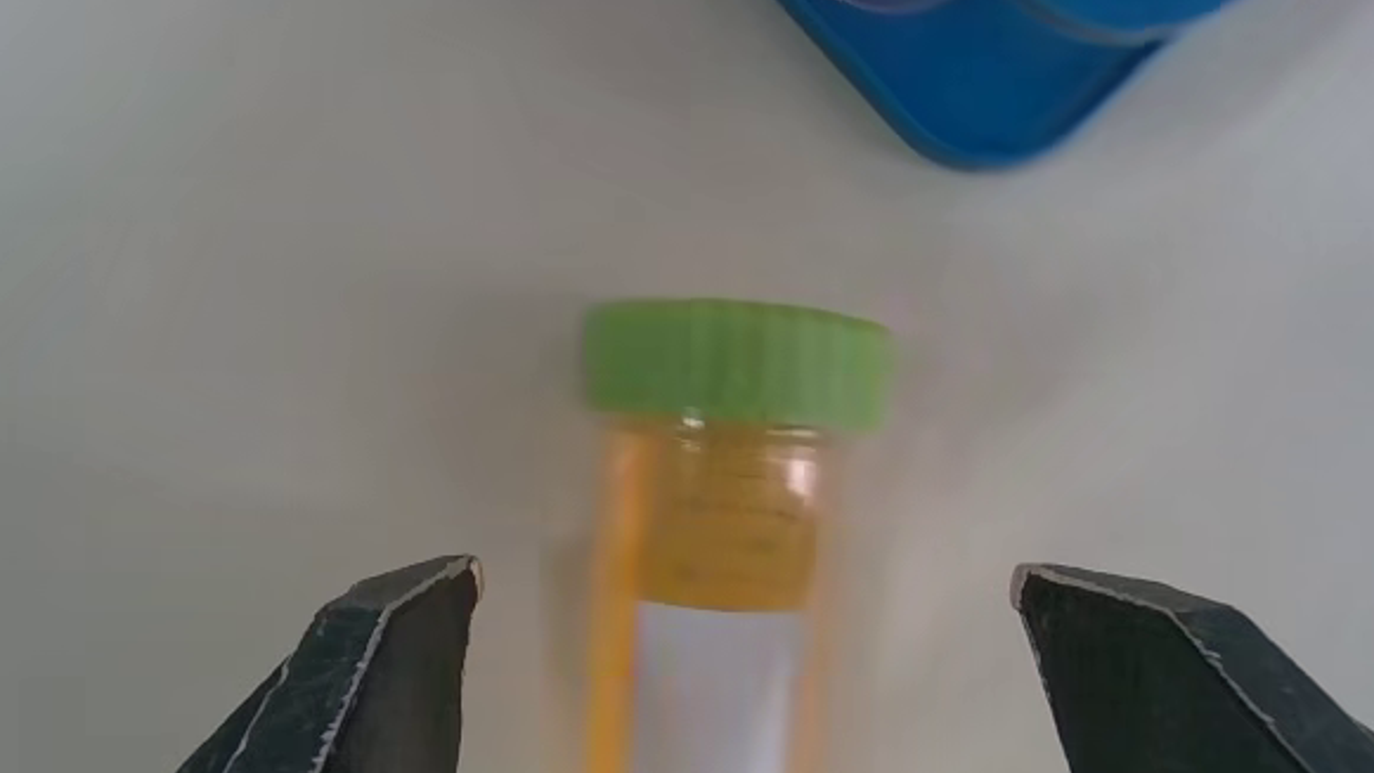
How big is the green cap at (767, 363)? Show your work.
Real span ~ 4.1 cm
Edge pixels: (585, 350), (890, 372)
Apparent span = sqrt((890 - 585)**2 + (372 - 350)**2) = 306 px
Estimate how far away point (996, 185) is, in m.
0.140
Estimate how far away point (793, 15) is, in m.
0.135
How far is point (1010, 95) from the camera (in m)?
0.131
